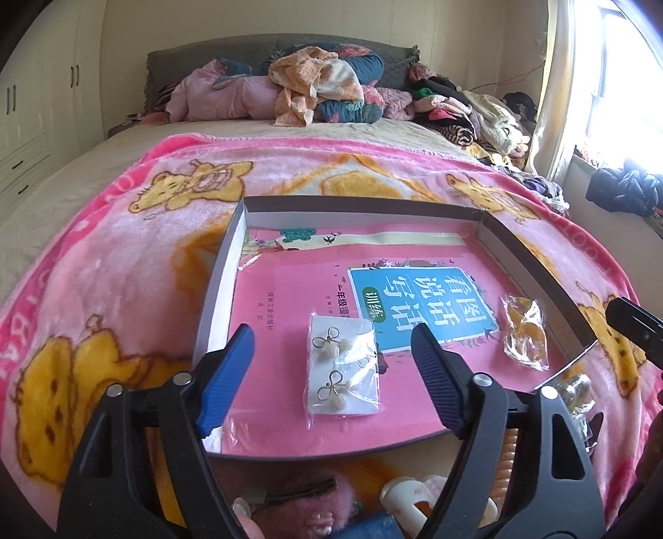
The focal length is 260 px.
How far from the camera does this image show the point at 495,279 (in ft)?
0.77

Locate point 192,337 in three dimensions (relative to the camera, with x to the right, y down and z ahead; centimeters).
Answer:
(-9.4, 5.0, 15.1)

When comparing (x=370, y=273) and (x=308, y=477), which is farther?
(x=370, y=273)

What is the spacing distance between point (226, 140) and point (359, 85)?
69.0 cm

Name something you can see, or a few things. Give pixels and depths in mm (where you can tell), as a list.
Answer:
- clear bagged earring card (344, 373)
- shallow grey cardboard box (534, 265): 213 mm

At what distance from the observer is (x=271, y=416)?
121 millimetres

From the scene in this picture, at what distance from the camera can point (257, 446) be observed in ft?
0.34

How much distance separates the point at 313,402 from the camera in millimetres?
117

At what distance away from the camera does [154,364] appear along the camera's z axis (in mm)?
129

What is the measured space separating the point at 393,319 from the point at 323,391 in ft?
0.27

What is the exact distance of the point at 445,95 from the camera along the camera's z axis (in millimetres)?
1276

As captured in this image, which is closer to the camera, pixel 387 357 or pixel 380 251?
pixel 387 357

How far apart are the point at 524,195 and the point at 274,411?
0.70m

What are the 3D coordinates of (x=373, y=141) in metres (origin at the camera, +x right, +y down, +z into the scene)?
(0.137, -0.391, 0.744)

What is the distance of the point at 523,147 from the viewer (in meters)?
1.23

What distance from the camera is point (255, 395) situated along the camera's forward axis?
129 millimetres

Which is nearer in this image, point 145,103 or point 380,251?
point 380,251

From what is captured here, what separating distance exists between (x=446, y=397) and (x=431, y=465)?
76 millimetres
